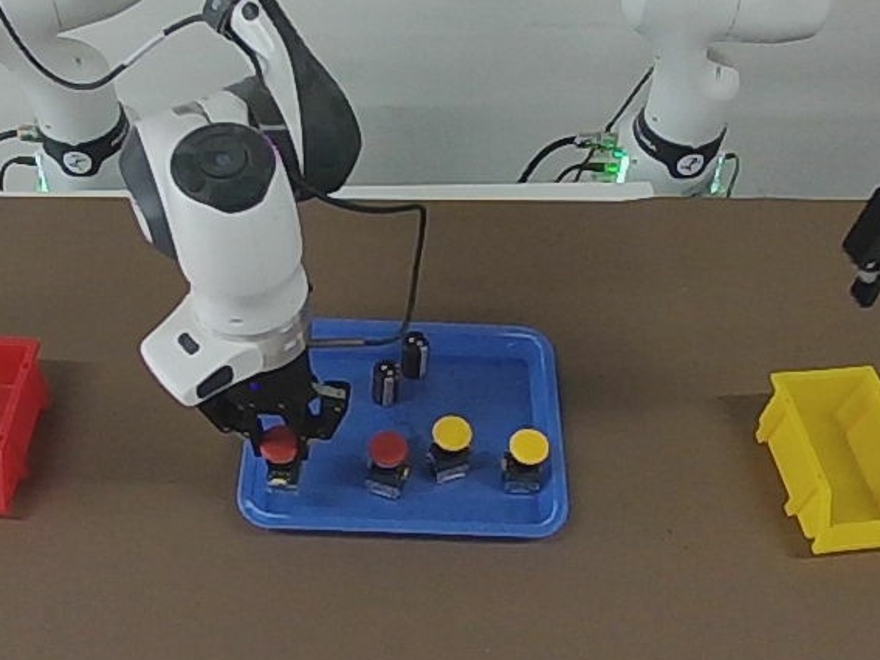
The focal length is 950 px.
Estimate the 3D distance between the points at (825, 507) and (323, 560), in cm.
49.5
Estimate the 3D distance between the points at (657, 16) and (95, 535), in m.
0.871
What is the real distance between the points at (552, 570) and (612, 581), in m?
0.060
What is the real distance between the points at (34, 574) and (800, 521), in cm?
76.9
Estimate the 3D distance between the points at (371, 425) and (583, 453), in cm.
23.1
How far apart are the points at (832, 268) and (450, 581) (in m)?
0.648
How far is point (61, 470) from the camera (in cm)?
100.1
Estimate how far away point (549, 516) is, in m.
0.959
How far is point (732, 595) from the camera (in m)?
0.934
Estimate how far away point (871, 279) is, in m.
0.716
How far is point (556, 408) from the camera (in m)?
1.034
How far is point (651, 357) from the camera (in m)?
1.103
